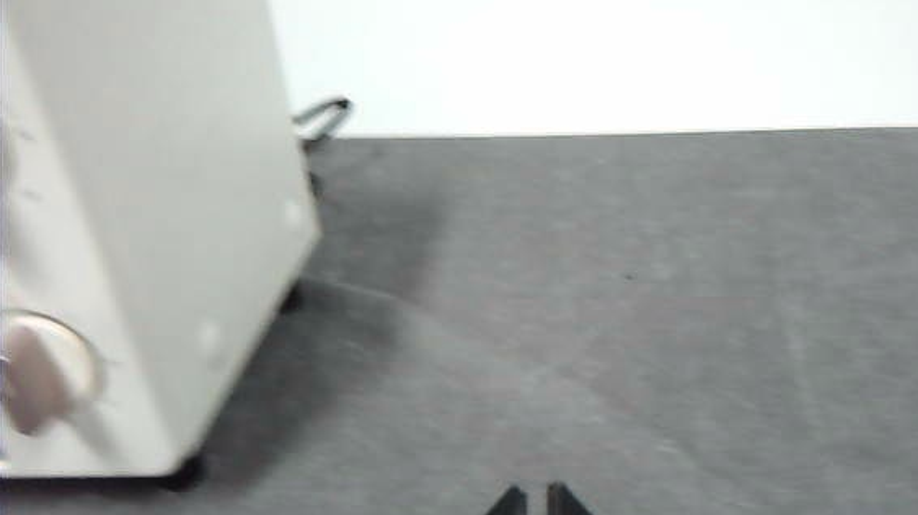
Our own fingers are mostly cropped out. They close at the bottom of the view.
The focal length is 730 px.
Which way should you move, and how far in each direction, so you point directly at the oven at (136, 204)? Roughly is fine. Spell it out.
left by thirteen centimetres, then up by two centimetres
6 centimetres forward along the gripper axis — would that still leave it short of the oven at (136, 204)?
yes
